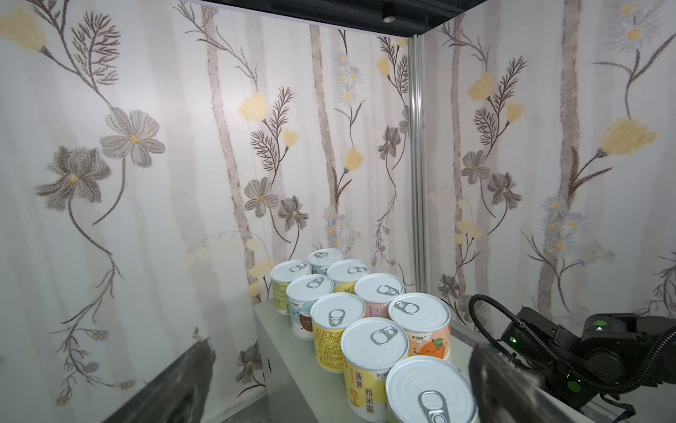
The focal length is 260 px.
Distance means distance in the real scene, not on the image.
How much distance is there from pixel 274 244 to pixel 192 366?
0.683 meters

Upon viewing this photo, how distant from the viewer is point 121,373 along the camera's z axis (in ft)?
1.907

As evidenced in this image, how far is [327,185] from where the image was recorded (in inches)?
32.26

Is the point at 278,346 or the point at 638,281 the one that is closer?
the point at 278,346

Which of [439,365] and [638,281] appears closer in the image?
[439,365]

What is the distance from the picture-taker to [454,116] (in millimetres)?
846

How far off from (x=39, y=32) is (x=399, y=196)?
0.973 meters

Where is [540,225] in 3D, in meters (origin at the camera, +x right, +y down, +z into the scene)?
(0.558, 0.034, 0.707)

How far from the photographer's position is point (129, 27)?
511 mm

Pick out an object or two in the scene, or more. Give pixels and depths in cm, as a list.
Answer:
- yellow can [363,388]: 26.5 cm
- pink can [379,296]: 37.1 cm

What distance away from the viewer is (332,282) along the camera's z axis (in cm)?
41.9

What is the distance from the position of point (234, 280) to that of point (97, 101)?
46.5cm

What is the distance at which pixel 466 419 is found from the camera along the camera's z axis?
0.202 m

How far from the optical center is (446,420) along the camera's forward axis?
0.663ft

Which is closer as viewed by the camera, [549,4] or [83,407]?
[83,407]

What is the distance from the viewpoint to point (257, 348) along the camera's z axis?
2.488ft

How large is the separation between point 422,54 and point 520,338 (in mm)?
861

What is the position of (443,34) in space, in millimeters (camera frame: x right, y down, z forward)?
(346, -541, 826)
